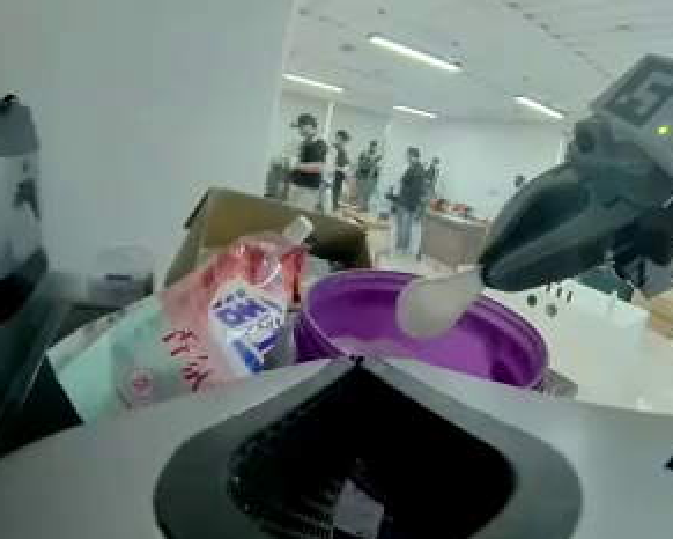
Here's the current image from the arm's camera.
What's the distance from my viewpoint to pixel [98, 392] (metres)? approximately 0.248 metres
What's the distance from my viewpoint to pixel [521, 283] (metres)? approximately 0.215 metres
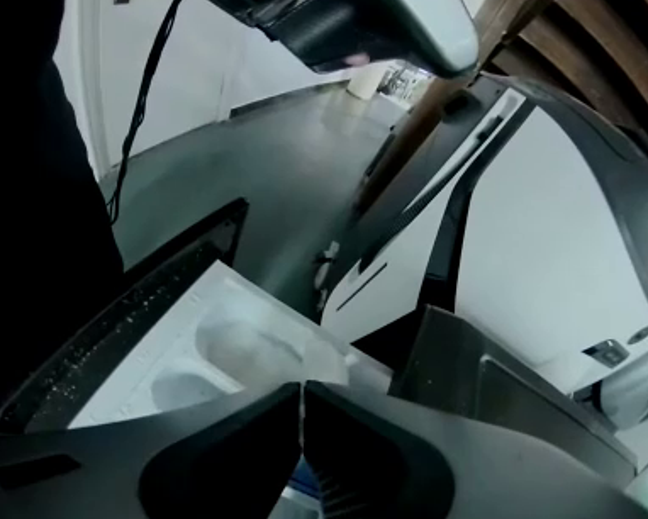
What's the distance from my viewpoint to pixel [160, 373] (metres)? approximately 0.134 metres
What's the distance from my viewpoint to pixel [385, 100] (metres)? approximately 3.908 metres
